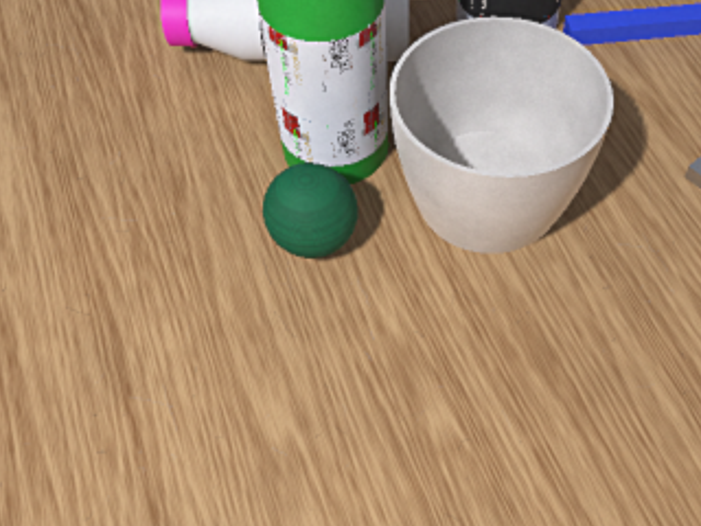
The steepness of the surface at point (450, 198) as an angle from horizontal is 82 deg.
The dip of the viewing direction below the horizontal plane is 54 deg.
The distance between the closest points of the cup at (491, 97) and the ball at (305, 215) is 2.4 centimetres.
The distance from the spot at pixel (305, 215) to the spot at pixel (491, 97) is 11.8 centimetres.
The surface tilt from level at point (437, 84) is 81 deg.
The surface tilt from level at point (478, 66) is 82 deg.
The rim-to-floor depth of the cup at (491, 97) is 6.0 centimetres.
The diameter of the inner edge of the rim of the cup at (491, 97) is 9.0 centimetres.
